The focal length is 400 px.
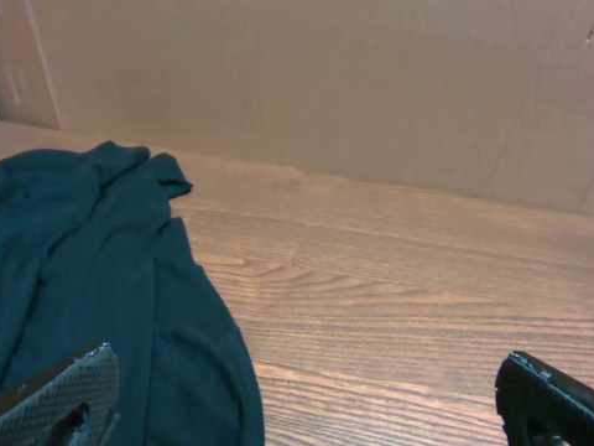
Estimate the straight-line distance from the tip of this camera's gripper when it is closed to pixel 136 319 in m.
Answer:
0.24

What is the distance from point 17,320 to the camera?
0.950 feet

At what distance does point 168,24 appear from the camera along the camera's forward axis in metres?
0.52

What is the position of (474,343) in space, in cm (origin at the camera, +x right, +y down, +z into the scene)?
(15.2, 10.4, 33.8)

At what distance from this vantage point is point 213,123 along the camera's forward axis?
59.5 centimetres

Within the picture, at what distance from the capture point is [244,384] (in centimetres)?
27.3

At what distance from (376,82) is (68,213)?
0.40 metres

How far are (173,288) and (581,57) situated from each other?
1.793 feet

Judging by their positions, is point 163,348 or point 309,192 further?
point 309,192

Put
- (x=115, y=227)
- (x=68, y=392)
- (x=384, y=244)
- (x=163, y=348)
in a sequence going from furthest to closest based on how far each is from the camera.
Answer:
(x=384, y=244)
(x=115, y=227)
(x=163, y=348)
(x=68, y=392)

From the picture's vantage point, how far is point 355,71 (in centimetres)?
52.7

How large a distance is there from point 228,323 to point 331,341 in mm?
83

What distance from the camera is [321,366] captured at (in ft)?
0.98

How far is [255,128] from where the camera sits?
1.937ft

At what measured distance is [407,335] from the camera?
13.31 inches

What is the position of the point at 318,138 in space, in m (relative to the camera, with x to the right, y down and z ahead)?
(0.032, -0.123, 0.587)

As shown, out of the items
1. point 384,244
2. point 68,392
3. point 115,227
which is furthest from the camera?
point 384,244

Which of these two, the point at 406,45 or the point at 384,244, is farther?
the point at 406,45

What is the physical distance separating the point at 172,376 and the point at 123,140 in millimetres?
462

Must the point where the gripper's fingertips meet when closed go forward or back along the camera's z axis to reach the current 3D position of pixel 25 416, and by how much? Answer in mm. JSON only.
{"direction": "back", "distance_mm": 28}

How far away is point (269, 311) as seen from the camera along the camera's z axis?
1.128 feet

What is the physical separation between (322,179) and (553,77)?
12.99 inches

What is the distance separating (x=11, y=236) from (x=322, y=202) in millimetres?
333

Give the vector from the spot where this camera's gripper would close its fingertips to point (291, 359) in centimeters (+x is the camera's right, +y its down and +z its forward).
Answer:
(-0.6, 6.9, 20.8)

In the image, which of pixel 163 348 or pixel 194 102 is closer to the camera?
pixel 163 348

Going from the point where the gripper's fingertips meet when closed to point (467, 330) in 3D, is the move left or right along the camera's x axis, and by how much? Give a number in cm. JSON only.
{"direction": "right", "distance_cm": 14.9}

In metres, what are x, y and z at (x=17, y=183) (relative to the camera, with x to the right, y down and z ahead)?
(-0.283, -0.040, 0.415)
